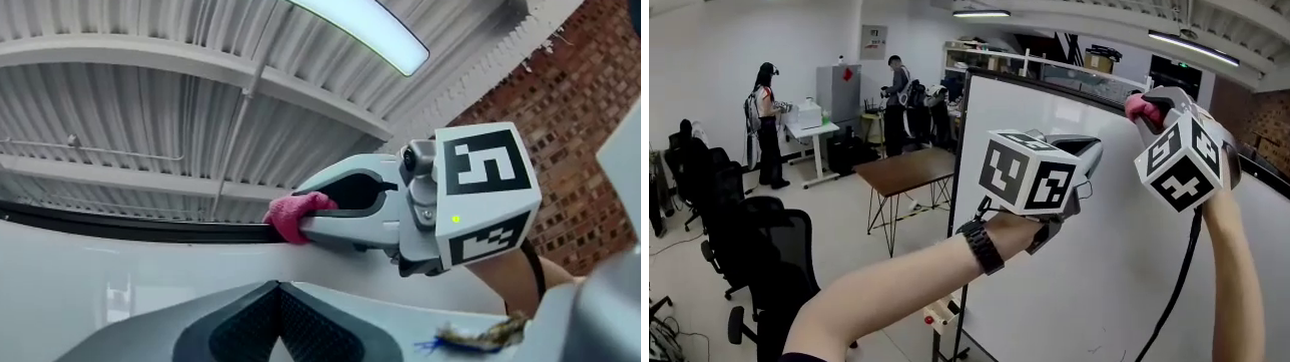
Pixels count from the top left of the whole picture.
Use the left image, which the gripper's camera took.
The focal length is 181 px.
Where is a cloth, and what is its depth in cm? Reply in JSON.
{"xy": [297, 213], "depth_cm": 16.8}
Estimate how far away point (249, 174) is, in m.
2.27
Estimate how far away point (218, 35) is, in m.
0.86
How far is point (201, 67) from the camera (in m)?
0.91
